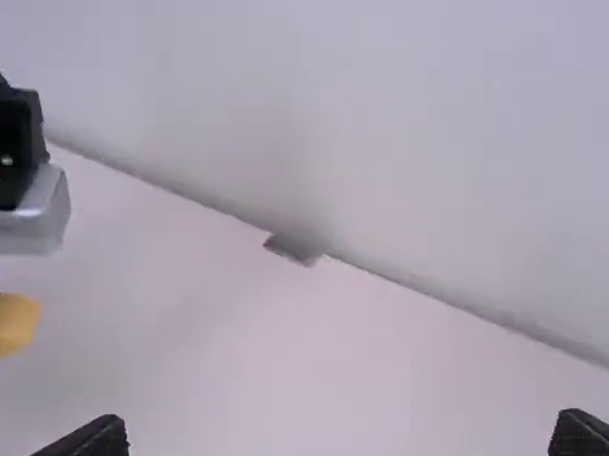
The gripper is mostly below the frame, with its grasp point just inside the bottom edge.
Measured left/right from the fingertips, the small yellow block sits 189 millimeters left.
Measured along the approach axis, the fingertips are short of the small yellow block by 141 millimeters.
